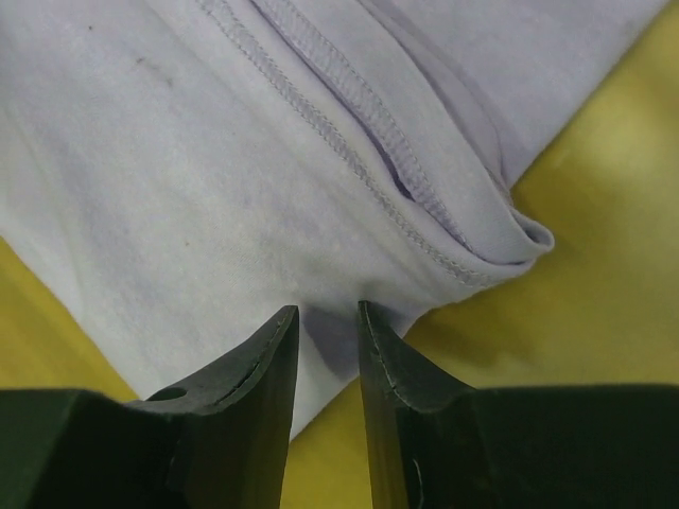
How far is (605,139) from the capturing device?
4.31 inches

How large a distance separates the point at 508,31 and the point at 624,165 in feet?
0.154

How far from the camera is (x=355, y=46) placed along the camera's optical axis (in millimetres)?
123

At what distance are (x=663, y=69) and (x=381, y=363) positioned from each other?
0.322 feet

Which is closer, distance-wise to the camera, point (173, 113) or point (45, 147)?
point (173, 113)

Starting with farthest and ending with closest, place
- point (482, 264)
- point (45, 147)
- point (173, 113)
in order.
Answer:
point (45, 147), point (173, 113), point (482, 264)

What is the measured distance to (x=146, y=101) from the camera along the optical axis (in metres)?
0.158

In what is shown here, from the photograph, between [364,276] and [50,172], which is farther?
[50,172]

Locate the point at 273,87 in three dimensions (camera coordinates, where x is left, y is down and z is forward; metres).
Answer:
(0.022, -0.055, 0.135)

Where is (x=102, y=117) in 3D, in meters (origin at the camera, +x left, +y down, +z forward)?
(0.097, -0.057, 0.168)

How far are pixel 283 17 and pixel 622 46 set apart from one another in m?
0.094

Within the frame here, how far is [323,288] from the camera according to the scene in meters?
0.148

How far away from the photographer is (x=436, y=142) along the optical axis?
0.388 ft

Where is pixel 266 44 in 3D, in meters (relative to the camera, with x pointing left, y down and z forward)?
(0.024, -0.069, 0.134)

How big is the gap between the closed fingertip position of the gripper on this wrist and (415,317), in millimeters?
31

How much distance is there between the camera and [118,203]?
176mm

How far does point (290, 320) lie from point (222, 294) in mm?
52

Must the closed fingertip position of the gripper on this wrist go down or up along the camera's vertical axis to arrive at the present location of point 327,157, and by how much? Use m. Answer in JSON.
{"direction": "up", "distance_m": 0.051}

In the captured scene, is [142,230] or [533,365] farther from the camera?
[142,230]

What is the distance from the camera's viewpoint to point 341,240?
0.456 ft

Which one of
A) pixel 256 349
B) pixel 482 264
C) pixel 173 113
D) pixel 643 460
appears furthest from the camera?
pixel 173 113

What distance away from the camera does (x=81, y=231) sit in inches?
7.32

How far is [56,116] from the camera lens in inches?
6.88

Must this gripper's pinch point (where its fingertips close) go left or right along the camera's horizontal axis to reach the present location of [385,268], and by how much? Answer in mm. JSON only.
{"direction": "right", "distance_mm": 19}

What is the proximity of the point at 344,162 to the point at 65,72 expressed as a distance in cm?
12.8

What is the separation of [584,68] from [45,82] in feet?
0.651

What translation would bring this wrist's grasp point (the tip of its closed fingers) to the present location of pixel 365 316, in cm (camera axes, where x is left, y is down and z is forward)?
(-1.2, -0.1, -2.1)
